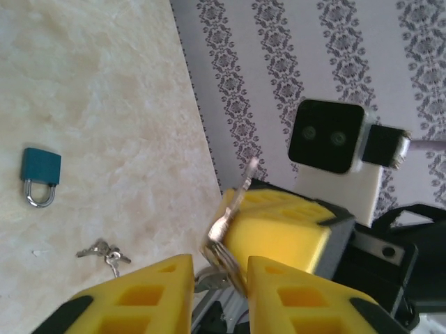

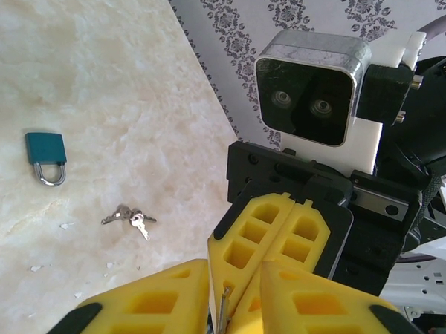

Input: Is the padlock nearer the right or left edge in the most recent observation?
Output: left
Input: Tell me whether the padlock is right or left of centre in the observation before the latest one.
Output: left
